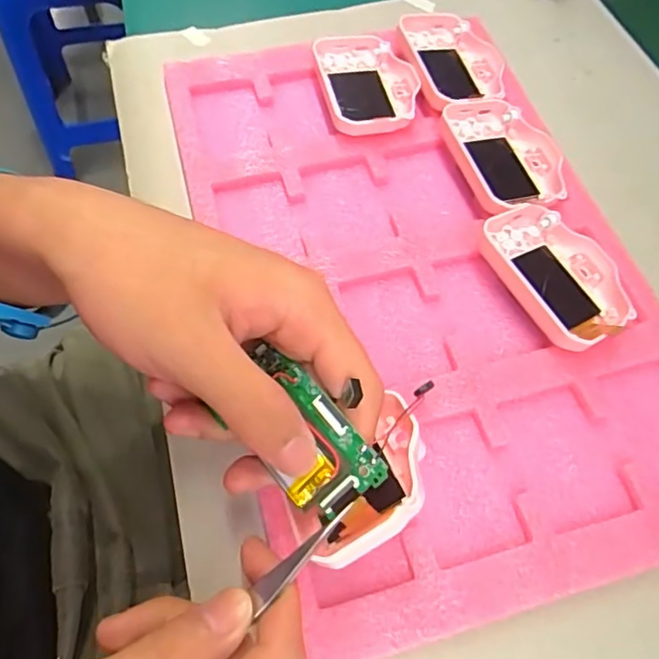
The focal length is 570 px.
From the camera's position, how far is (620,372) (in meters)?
0.292

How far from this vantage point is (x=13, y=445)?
37.9cm

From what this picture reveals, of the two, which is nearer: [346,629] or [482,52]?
[346,629]

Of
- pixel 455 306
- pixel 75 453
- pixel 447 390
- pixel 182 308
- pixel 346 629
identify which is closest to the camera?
pixel 182 308

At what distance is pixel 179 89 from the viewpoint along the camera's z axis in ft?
1.249

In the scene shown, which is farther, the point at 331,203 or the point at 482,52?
the point at 482,52

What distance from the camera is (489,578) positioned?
0.793ft

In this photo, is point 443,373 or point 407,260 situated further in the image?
point 407,260

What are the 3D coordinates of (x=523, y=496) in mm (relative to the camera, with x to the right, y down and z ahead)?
(87, 75, 259)

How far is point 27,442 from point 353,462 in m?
0.266

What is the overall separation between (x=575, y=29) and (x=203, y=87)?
28.4 centimetres

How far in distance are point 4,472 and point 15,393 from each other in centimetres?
5.8

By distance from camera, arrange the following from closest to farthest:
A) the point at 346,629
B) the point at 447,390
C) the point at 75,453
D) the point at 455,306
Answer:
the point at 346,629
the point at 447,390
the point at 455,306
the point at 75,453

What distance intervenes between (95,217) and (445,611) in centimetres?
20.7

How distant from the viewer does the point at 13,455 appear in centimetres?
38.1

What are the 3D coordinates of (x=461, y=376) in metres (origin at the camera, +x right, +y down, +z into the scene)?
(0.066, 0.023, 0.287)

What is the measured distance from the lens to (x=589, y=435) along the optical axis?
28.0 cm

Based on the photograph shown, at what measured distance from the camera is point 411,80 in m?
0.378

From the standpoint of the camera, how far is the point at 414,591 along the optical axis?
0.785 ft

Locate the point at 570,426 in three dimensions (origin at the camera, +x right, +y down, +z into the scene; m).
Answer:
(0.118, 0.048, 0.282)

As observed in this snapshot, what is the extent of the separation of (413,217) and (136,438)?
0.830 feet

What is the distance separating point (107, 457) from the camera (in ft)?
1.317

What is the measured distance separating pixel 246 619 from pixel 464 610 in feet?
0.308
